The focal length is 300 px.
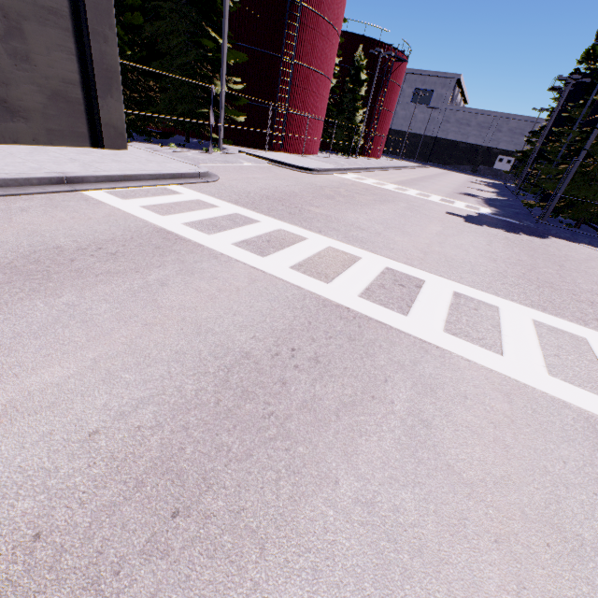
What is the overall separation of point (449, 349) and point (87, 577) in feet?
13.8

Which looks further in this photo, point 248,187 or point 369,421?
point 248,187

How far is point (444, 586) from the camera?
1.87 metres

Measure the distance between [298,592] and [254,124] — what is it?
84.2ft

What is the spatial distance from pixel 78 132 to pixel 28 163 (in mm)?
3660

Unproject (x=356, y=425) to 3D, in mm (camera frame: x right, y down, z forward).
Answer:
(536, 1180, 2787)

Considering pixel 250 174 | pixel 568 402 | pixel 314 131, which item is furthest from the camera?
pixel 314 131

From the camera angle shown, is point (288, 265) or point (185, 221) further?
point (185, 221)

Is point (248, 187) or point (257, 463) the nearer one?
point (257, 463)

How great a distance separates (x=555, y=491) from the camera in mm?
2568

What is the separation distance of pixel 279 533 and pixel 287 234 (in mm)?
6070

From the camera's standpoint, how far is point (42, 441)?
2.18 meters

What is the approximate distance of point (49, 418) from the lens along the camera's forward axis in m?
2.34

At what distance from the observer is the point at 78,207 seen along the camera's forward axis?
20.7ft

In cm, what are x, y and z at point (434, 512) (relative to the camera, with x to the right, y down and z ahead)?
(101, 160, 224)

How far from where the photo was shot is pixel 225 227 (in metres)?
6.87

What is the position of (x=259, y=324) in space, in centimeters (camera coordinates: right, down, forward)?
(-51, 33, 388)

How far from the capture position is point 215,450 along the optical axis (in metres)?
2.35

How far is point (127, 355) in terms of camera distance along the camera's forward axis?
3.03 meters

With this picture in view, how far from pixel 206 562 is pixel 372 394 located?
6.57 ft

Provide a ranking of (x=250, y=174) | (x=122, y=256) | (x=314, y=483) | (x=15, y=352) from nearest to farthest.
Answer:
(x=314, y=483)
(x=15, y=352)
(x=122, y=256)
(x=250, y=174)

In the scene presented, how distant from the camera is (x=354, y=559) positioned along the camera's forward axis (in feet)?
6.24

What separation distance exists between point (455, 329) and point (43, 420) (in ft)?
16.5
